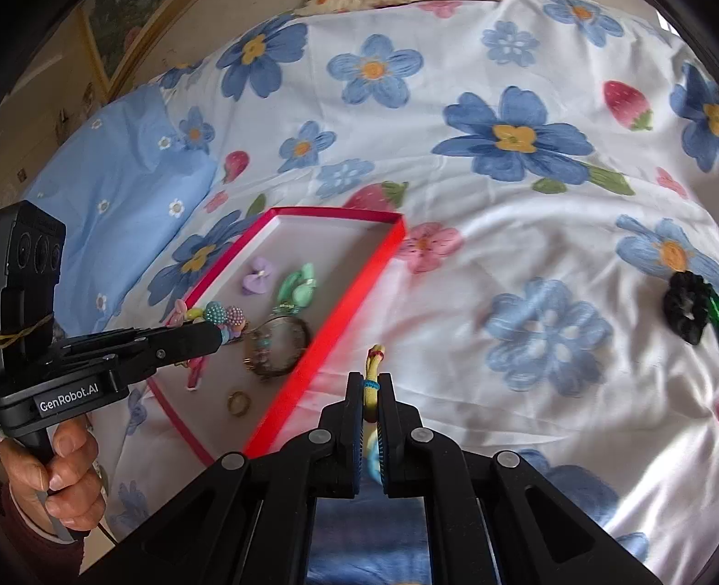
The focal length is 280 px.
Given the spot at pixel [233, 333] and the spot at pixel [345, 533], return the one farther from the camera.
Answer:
The spot at pixel [233, 333] lies farther out.
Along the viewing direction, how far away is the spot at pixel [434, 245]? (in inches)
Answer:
The camera is 11.3 inches from the spot at pixel [434, 245].
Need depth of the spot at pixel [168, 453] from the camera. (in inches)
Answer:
Approximately 7.4 inches.
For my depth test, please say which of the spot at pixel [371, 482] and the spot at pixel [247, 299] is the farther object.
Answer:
My answer is the spot at pixel [247, 299].
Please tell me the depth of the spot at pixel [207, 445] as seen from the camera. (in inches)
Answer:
It's roughly 7.5 inches from the lens.
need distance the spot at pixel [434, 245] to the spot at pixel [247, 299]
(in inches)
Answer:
My estimate is 8.5 inches.
